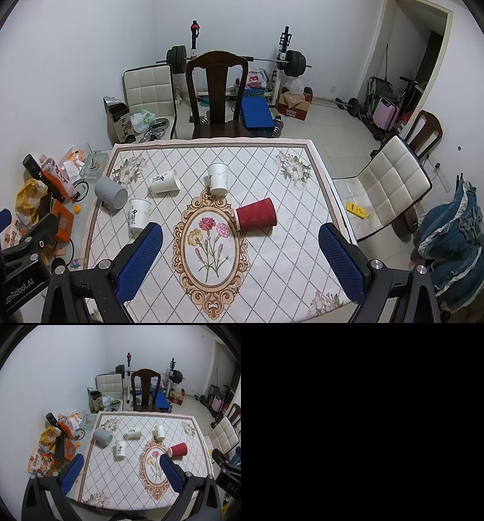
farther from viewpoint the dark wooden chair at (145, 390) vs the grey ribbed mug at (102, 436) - the dark wooden chair
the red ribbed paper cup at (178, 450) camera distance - 458 mm
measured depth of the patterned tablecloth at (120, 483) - 433 mm
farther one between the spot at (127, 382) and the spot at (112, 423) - the spot at (127, 382)
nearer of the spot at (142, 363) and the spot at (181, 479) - the spot at (181, 479)
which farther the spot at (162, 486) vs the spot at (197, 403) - the spot at (197, 403)
